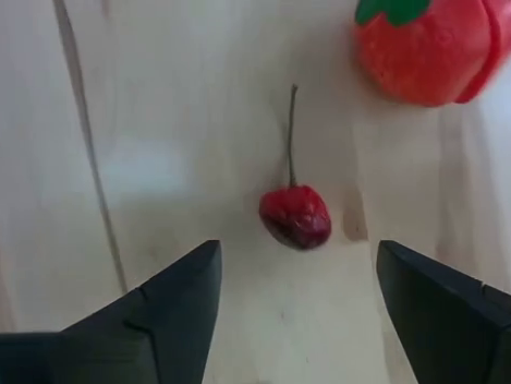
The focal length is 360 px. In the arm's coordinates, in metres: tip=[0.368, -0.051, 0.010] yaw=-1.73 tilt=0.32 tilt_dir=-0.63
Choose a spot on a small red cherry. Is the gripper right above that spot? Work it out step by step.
Small red cherry: pixel (294, 216)
Where the gripper would land: (306, 252)
Error right in the image ≈ -0.004 m
Error up in the image ≈ 0.013 m
Image right, in the arm's axes = (cos(yaw), sin(yaw)) = (cos(-1.73), sin(-1.73)) = (-0.159, -0.987)
Image up, in the arm's axes = (-sin(yaw), cos(yaw)) = (0.987, -0.159)
Move = error right × image right + error up × image up = -0.004 × (-0.159, -0.987) + 0.013 × (0.987, -0.159) = (0.013, 0.002) m
Goal = tip + move = (0.368, -0.051) + (0.013, 0.002) = (0.381, -0.049) m
Length of the move = √(0.013² + 0.002²) = 0.013 m
Lined up (within 0.02 m)? 0.013 < 0.02, so yes
